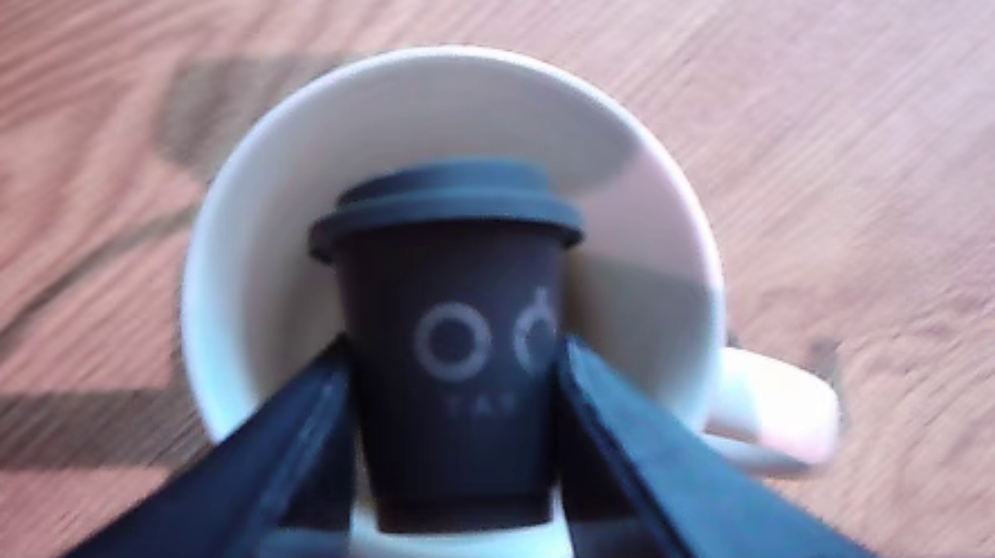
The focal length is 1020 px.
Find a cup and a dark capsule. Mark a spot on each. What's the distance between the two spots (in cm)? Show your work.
Cup: at (218, 249), depth ~ 15.9 cm
Dark capsule: at (447, 287), depth ~ 11.3 cm
Offset across the image ~ 3.4 cm
Depth offset = 15.9 - 11.3 = 4.6 cm
Straight-line distance = sqrt(offset across the image**2 + depth offset**2) = sqrt(3.4**2 + 4.6**2) = 5.7 cm
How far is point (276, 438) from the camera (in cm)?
10.3
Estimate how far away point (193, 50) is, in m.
0.253
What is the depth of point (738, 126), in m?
0.251
